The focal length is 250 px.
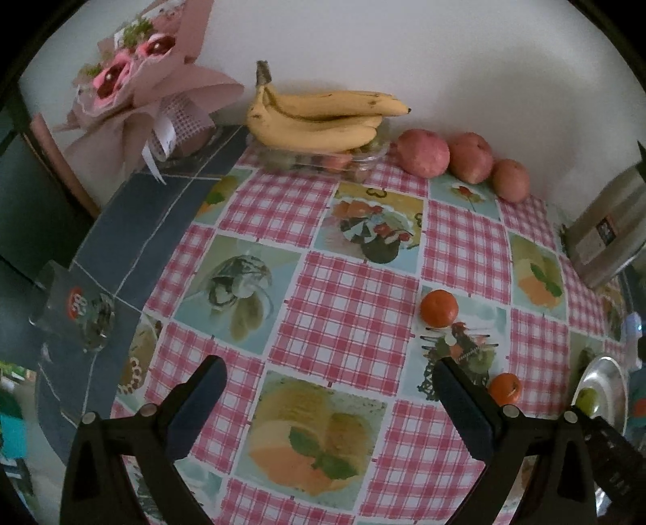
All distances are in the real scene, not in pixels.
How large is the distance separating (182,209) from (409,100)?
371 millimetres

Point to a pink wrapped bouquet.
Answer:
[141, 93]

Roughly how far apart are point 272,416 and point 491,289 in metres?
0.266

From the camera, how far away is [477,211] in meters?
0.290

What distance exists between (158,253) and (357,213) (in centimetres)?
26.2

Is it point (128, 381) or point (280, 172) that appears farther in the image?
point (280, 172)

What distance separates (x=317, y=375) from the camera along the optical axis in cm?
21.1

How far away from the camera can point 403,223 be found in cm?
27.8

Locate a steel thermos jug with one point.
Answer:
[602,238]

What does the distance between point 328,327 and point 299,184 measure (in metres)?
0.192

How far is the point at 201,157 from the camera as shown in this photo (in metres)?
0.353

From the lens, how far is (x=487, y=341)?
8.60 inches

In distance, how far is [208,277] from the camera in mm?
254

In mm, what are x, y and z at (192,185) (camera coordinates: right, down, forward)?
(-209, -152, 322)

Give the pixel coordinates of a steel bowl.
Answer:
(606, 372)

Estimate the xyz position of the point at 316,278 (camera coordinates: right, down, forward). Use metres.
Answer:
(-0.011, -0.006, 0.251)

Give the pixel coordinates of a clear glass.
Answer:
[73,311]

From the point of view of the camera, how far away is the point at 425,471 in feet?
0.552

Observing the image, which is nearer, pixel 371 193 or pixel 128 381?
pixel 128 381

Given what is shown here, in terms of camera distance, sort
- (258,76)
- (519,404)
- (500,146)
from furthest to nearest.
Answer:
1. (500,146)
2. (258,76)
3. (519,404)

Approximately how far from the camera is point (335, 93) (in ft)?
0.822
